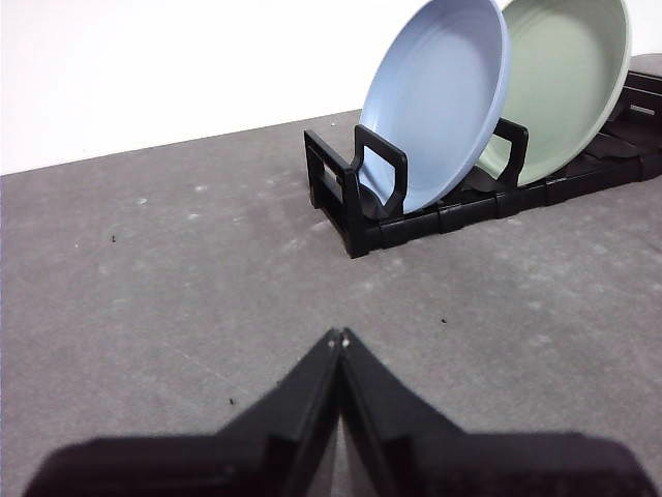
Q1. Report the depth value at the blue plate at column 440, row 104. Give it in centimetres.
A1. ~42.0 centimetres

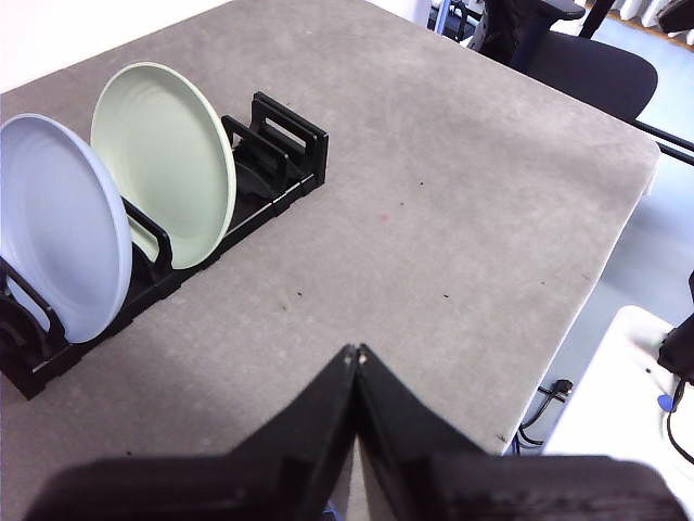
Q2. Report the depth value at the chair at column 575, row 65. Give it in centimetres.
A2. ~153.2 centimetres

